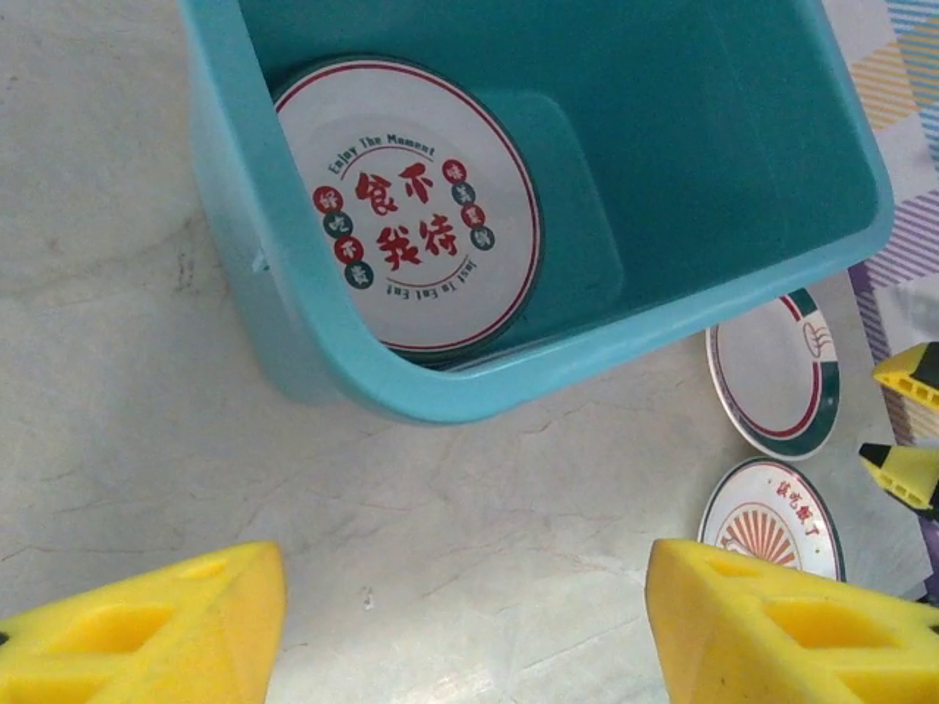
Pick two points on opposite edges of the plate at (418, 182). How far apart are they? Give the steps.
True size ≈ 17.6 cm
Opposite edges: (351, 60), (490, 338)
Apparent size = √((490 - 351)² + (338 - 60)²) = 311 px
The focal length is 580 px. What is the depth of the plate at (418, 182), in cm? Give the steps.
Depth = focal length × true size / apparent size = 580 × 17.6 / 311 = 32.8 cm
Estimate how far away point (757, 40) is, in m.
0.333
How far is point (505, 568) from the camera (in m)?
0.359
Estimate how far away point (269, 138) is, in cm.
15.1
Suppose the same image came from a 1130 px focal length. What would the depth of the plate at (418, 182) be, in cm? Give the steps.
Depth = focal length × true size / apparent size = 1130 × 17.6 / 311 = 63.9 cm
